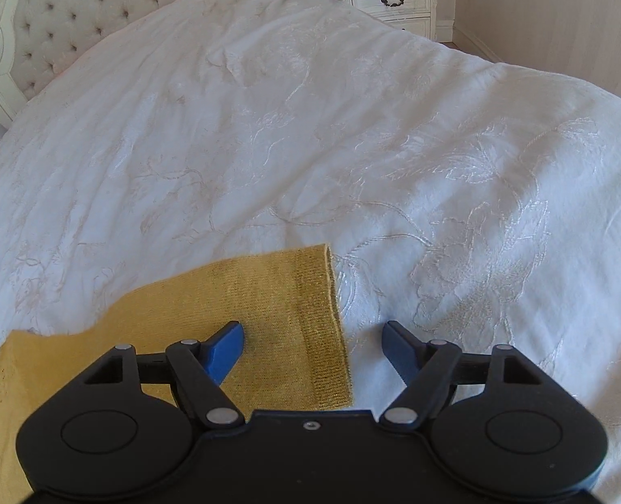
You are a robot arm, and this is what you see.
Depth check: which is nearer the camera, point (x=260, y=252) or the white dresser at pixel (x=395, y=8)?
(A) point (x=260, y=252) (B) the white dresser at pixel (x=395, y=8)
(A)
Depth check: which is nearer the camera, point (x=276, y=173) or point (x=428, y=220)?
(A) point (x=276, y=173) (B) point (x=428, y=220)
(B)
Depth check: which is nearer the camera, point (x=240, y=114) or point (x=459, y=20)?
(A) point (x=240, y=114) (B) point (x=459, y=20)
(A)
Depth check: which is nearer the camera, point (x=184, y=103) or point (x=508, y=158)?
(A) point (x=508, y=158) (B) point (x=184, y=103)
(A)
